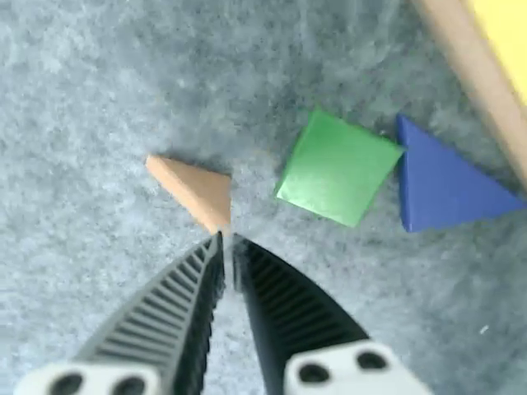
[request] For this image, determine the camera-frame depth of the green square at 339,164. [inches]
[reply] Estimated at 5.6 in.
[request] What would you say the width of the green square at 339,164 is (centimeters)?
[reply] About 3.6 cm across.
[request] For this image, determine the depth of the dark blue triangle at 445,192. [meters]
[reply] Its depth is about 0.146 m.
